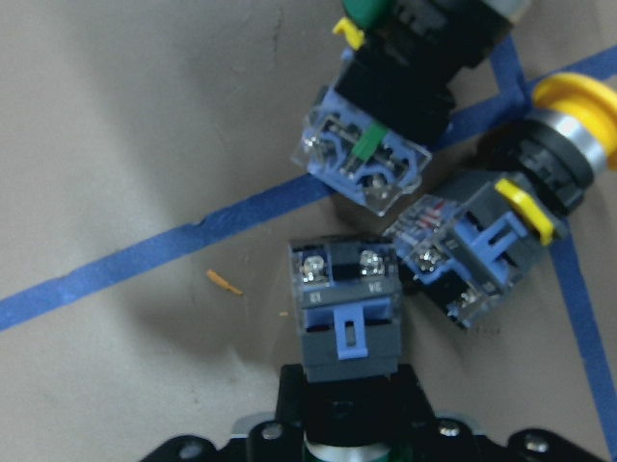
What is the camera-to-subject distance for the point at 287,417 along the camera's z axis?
0.122m

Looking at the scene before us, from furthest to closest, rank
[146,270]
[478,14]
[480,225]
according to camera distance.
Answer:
1. [146,270]
2. [480,225]
3. [478,14]

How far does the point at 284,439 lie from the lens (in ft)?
0.362

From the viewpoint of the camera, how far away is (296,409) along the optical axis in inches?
5.00

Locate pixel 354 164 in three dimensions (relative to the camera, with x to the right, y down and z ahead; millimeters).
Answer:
(12, -19, 125)

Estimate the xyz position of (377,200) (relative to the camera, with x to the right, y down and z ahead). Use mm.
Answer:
(19, -9, 131)

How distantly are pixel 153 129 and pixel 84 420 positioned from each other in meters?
0.105

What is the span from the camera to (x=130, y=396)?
15.9 centimetres

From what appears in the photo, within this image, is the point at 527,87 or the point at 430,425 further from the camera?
the point at 527,87

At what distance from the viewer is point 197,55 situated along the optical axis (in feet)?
0.470

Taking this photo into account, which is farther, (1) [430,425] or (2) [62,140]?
(2) [62,140]

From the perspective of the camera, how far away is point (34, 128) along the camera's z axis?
14.2 centimetres

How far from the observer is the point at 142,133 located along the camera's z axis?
5.73 inches

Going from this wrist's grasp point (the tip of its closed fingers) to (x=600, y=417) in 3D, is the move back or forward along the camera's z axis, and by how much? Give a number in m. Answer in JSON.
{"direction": "forward", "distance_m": 0.019}

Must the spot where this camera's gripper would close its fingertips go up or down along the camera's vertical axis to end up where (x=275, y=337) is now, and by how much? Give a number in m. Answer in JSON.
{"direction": "up", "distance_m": 0.020}

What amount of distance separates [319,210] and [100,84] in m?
0.081

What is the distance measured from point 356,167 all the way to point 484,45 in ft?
0.143

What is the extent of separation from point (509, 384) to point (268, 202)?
0.381 ft

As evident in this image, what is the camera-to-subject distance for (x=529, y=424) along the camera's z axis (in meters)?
0.177

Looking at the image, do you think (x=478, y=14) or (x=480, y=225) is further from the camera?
(x=480, y=225)

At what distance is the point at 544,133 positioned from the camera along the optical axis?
5.04 inches

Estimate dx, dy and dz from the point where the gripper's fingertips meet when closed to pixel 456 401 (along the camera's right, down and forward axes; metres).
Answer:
(0.043, 0.008, 0.011)

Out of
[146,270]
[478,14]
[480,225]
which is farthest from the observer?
[146,270]

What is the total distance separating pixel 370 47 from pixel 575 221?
107 mm

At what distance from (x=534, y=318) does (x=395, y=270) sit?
77 mm

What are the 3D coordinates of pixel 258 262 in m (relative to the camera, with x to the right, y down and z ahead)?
(-0.018, 0.010, 0.156)

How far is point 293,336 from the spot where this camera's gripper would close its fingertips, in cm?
2.7
